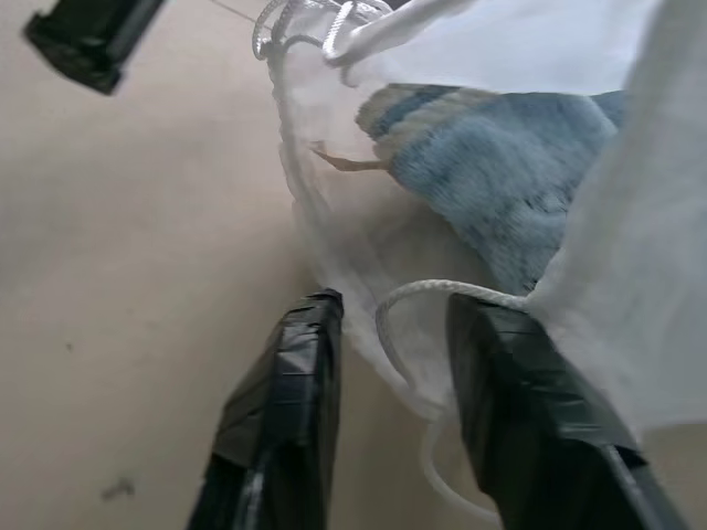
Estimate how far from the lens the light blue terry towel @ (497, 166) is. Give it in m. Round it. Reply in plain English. Close to 0.11 metres.
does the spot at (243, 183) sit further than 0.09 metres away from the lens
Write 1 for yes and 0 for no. 1
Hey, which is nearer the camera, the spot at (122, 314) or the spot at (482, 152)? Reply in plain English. It's the spot at (482, 152).
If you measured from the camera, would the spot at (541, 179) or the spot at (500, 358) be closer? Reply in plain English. It's the spot at (500, 358).
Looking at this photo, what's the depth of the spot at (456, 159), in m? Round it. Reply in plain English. It's roughly 0.12 metres from the lens.
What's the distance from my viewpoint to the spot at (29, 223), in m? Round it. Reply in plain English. Its depth is about 0.17 metres.
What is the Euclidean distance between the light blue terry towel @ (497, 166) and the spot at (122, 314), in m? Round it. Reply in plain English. Estimated: 0.13 metres.
